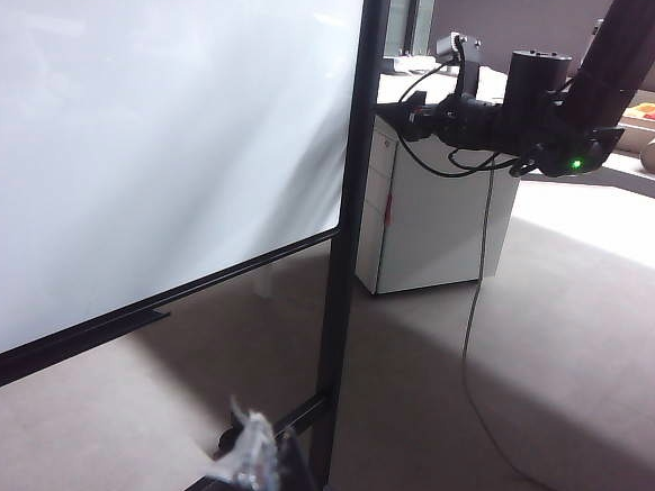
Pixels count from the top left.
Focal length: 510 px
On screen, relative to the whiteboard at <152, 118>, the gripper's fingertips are lower.
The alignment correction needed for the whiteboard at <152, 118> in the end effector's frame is 15 centimeters to the left and 5 centimeters down.
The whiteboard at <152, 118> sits 44 centimeters from the gripper's fingertips.
